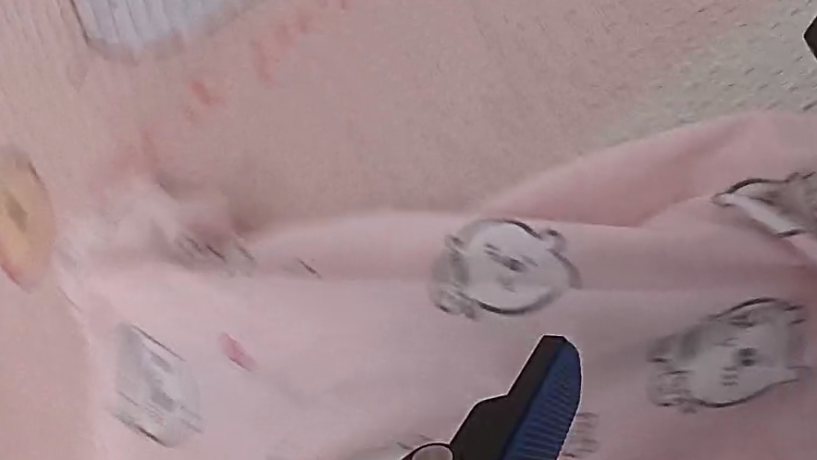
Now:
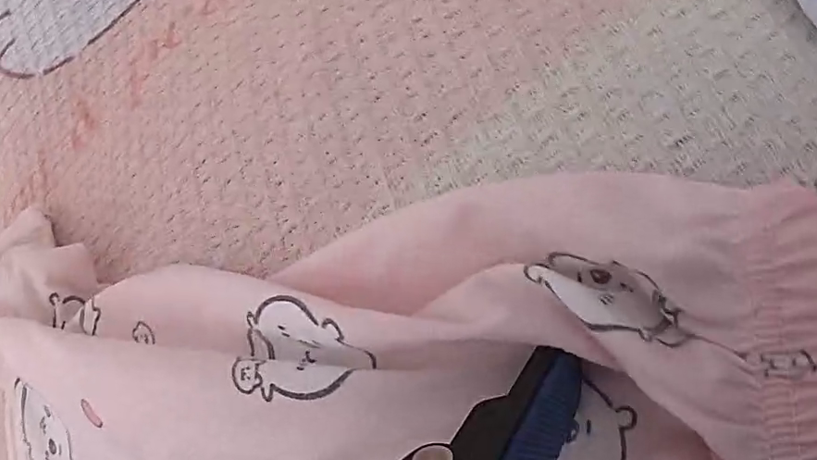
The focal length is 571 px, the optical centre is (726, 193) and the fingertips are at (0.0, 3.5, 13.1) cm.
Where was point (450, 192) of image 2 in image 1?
[629, 142]
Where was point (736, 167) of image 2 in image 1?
out of view
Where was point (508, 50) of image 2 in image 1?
[659, 37]
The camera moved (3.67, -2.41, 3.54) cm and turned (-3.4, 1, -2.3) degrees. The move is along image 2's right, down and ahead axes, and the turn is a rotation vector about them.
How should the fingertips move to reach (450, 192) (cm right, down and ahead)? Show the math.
Same point in image 1: (629, 142)
Lens distortion: too large to triangulate
Depth ≈ 12.0 cm
Right of the camera ≈ -6.3 cm
Down from the camera ≈ 0.0 cm
From the fingertips = (right, down, depth) − fingertips = (-6.3, 0.0, 12.0) − (0.0, 3.5, 13.1) = (-6.3, -3.5, -1.1) cm
Would the fingertips close on that exact spot? no
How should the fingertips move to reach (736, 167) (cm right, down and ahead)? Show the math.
Same point in image 1: out of view, so can't triangulate
Depth ≈ 14.3 cm
Right of the camera = (x − centre x) × depth ÷ focal length = (736 − 726) × 14.3 ÷ 571 = 0.3 cm
Down from the camera = (y − centre y) × depth ÷ focal length = (167 − 193) × 14.3 ÷ 571 = -0.7 cm
From the fingertips = (right, down, depth) − fingertips = (0.3, -0.7, 14.3) − (0.0, 3.5, 13.1) = (0.3, -4.2, 1.2) cm
Would the fingertips close on that exact spot? no
